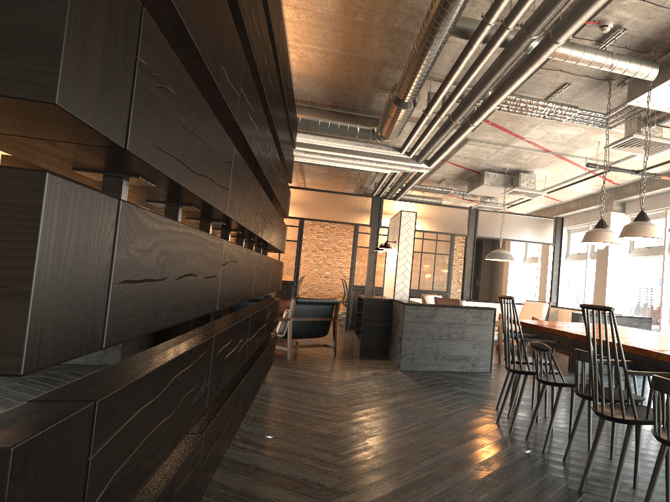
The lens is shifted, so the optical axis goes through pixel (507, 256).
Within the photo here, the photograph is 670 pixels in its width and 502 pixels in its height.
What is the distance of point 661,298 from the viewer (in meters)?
9.11

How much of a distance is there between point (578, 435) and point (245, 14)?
3472 mm

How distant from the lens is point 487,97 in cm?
507

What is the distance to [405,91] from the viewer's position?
4.91 meters

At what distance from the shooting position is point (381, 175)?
10.5 m

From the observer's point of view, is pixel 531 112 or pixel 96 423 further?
pixel 531 112

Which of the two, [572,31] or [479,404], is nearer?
[572,31]

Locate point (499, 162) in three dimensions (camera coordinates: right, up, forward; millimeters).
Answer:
(-134, 1507, 8714)

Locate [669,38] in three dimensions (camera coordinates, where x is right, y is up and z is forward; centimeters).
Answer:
(124, 169, 420)

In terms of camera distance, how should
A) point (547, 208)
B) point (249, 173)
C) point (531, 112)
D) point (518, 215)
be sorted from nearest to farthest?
point (249, 173)
point (531, 112)
point (518, 215)
point (547, 208)

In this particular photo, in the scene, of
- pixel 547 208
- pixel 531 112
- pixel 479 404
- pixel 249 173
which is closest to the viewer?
pixel 249 173

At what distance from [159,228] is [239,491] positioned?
1.88 metres

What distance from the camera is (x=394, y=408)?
4625mm

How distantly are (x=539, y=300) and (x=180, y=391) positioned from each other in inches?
454

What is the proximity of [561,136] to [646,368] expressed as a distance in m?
4.44

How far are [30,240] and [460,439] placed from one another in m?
3.37

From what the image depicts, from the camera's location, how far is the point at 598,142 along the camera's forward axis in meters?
7.20

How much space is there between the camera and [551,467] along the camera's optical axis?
338 cm

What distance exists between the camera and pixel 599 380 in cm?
306

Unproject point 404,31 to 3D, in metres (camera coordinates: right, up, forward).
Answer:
(-0.84, 1.82, 4.41)

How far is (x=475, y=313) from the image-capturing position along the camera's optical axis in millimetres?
6977

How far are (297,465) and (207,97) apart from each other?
209cm

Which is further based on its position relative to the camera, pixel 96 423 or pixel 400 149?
pixel 400 149
